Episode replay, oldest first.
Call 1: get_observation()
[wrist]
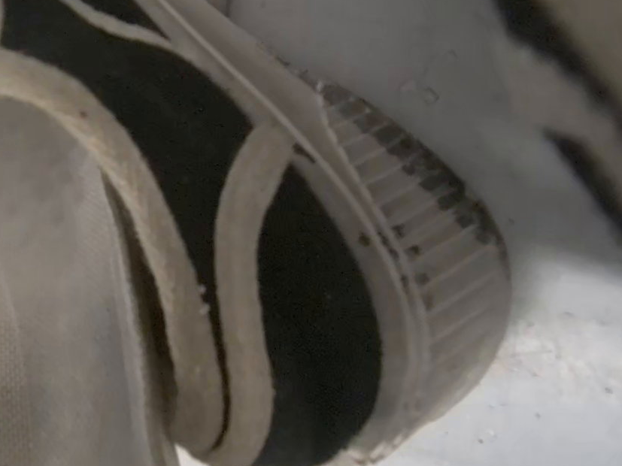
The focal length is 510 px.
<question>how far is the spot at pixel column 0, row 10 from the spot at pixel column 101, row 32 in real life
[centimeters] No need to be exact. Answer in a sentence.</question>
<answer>The distance separating the spot at pixel column 101, row 32 and the spot at pixel column 0, row 10 is roughly 2cm.</answer>
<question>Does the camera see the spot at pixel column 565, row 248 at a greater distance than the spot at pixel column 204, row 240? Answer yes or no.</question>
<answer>Yes</answer>
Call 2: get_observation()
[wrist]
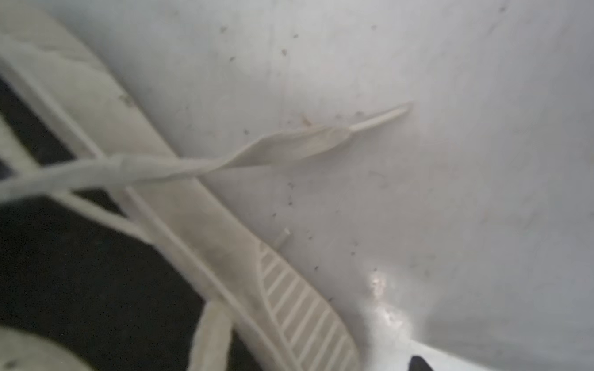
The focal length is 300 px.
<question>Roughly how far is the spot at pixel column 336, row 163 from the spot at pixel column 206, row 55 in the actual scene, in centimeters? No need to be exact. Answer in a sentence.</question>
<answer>In the real scene, the spot at pixel column 336, row 163 and the spot at pixel column 206, row 55 are separated by 6cm, point to point.</answer>
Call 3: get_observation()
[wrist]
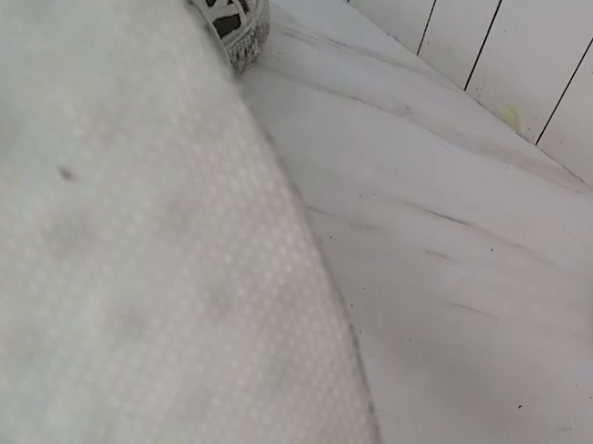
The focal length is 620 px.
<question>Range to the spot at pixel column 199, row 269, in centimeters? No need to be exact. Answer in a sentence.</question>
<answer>The estimated depth of the spot at pixel column 199, row 269 from the camera is 7cm.</answer>
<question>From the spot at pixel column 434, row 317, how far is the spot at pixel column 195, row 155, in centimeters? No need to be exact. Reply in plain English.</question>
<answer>Straight-line distance, the spot at pixel column 434, row 317 to the spot at pixel column 195, row 155: 31cm.</answer>
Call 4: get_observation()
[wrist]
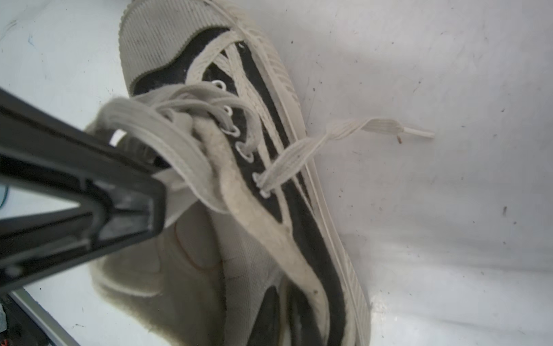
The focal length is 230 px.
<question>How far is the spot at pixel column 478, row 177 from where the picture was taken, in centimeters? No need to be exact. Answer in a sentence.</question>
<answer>The spot at pixel column 478, row 177 lies at roughly 12cm from the camera.</answer>
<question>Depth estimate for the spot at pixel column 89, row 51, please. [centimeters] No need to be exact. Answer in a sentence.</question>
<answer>Seen from the camera, the spot at pixel column 89, row 51 lies at a depth of 24cm.</answer>
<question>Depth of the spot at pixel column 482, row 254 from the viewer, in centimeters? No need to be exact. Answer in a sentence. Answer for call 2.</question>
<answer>The depth at the spot at pixel column 482, row 254 is 9cm.</answer>
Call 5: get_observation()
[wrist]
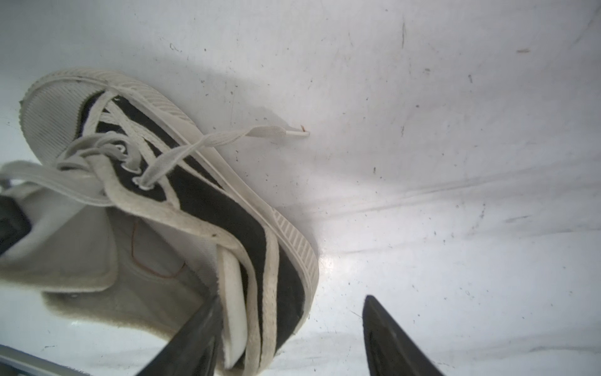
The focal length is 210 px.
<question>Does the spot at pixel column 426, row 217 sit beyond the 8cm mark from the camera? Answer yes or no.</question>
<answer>Yes</answer>
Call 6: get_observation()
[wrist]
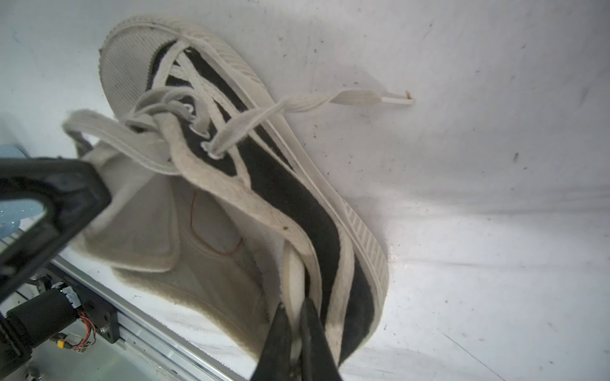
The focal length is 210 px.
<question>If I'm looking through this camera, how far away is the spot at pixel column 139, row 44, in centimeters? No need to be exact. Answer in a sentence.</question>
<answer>The spot at pixel column 139, row 44 lies at roughly 14cm from the camera.</answer>
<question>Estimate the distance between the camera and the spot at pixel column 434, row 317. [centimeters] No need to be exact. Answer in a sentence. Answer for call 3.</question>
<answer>The spot at pixel column 434, row 317 sits 36cm from the camera.</answer>
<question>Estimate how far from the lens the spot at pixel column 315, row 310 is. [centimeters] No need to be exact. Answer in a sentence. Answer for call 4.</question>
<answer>The camera sees the spot at pixel column 315, row 310 at a depth of 8cm.</answer>
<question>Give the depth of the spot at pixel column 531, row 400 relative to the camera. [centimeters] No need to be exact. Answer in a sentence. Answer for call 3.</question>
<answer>Looking through the camera, the spot at pixel column 531, row 400 is about 33cm away.</answer>
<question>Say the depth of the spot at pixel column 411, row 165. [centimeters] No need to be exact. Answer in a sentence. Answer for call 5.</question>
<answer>Along the camera's viewing axis, the spot at pixel column 411, row 165 is 16cm out.</answer>
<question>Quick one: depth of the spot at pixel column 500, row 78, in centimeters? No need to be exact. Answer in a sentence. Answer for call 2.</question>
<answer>Looking through the camera, the spot at pixel column 500, row 78 is about 7cm away.</answer>
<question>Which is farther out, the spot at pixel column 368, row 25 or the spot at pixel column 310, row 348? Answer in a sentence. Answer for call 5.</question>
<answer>Of the spot at pixel column 368, row 25 and the spot at pixel column 310, row 348, the one sitting further away is the spot at pixel column 310, row 348.</answer>
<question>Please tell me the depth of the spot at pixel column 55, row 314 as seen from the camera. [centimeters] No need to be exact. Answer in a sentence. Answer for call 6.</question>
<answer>The distance between the camera and the spot at pixel column 55, row 314 comes out to 31cm.</answer>
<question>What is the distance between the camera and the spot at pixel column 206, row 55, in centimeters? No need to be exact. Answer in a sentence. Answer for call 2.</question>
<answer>Judging by eye, the spot at pixel column 206, row 55 is 10cm from the camera.</answer>
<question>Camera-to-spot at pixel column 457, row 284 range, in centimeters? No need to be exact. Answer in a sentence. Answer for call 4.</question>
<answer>The camera is separated from the spot at pixel column 457, row 284 by 12cm.</answer>
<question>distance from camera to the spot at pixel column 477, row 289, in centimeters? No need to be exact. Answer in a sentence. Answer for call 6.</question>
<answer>Along the camera's viewing axis, the spot at pixel column 477, row 289 is 13cm out.</answer>
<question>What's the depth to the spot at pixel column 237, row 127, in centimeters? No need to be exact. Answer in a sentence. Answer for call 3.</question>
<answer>The spot at pixel column 237, row 127 lies at roughly 7cm from the camera.</answer>
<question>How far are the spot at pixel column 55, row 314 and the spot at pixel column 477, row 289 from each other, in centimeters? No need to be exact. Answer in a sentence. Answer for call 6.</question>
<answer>The distance from the spot at pixel column 55, row 314 to the spot at pixel column 477, row 289 is 51cm.</answer>
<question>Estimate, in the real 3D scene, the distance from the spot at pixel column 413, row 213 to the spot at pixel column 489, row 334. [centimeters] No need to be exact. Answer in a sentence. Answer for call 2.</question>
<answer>The real-world distance between the spot at pixel column 413, row 213 and the spot at pixel column 489, row 334 is approximately 4cm.</answer>
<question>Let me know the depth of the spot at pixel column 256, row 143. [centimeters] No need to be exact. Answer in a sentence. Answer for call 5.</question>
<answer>The spot at pixel column 256, row 143 has a depth from the camera of 17cm.</answer>
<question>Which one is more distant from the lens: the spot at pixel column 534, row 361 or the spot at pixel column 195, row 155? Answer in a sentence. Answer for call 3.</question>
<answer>In terms of distance to the camera, between the spot at pixel column 534, row 361 and the spot at pixel column 195, row 155 the larger belongs to the spot at pixel column 534, row 361.</answer>
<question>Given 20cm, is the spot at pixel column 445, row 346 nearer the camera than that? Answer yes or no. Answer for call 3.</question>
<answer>No</answer>
